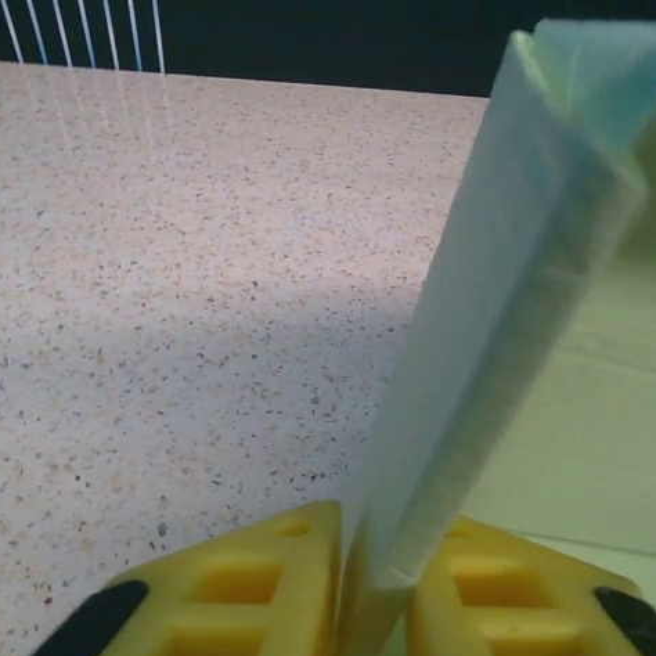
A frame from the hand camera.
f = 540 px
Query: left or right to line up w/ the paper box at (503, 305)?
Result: right
